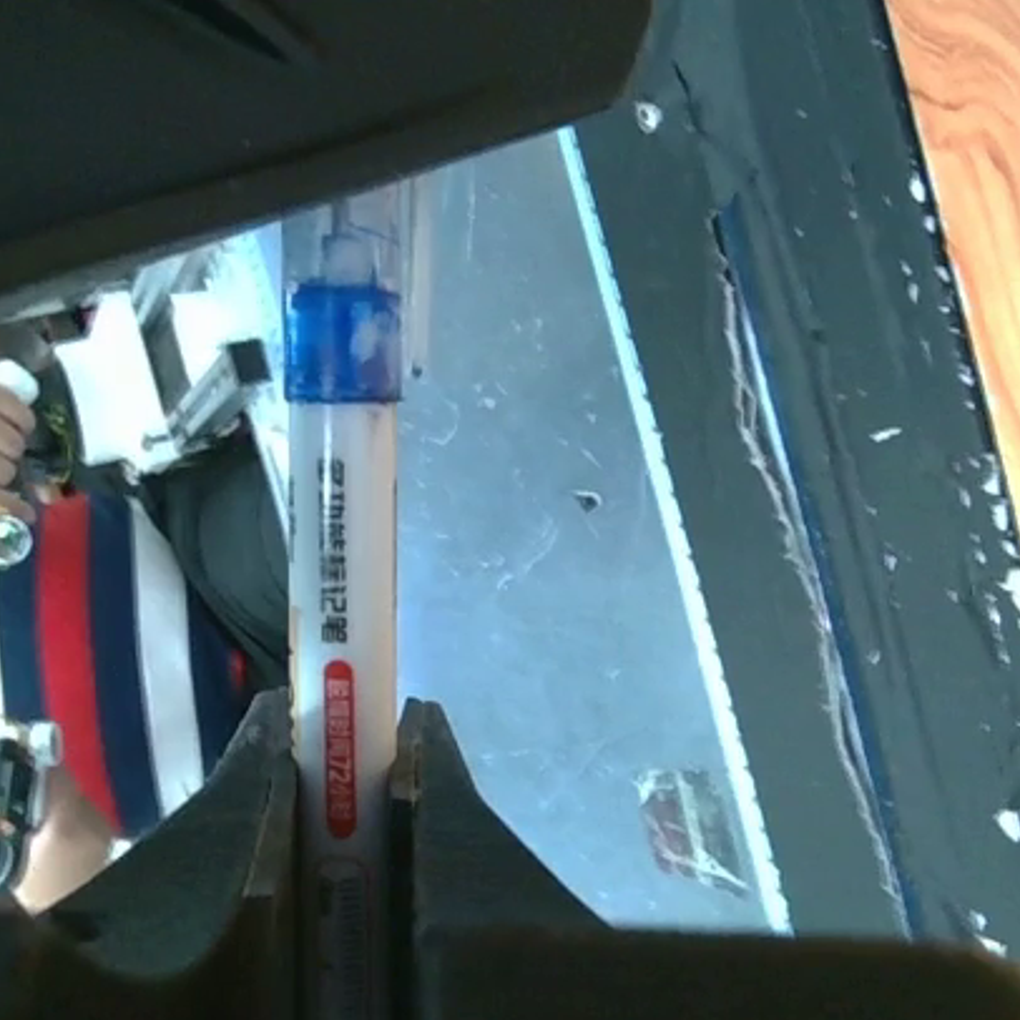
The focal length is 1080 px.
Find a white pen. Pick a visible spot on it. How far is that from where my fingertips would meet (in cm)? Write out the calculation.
Where the fingertips would meet: at (363, 721), depth ≈ 14.9 cm
White pen: at (347, 265), depth ≈ 10.3 cm
Ahead = object depth − fingertip depth = 10.3 − 14.9 = -4.6 cm
Right of the fingertips ≈ 0.0 cm
Down from the fingertips ≈ -5.0 cm
Total distance = √(ahead² + right² + down²) = √((-4.6)² + 0.0² + (-5.0)²) = 6.8 cm
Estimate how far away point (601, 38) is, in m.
0.10
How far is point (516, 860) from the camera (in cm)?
8.8
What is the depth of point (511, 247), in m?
0.41
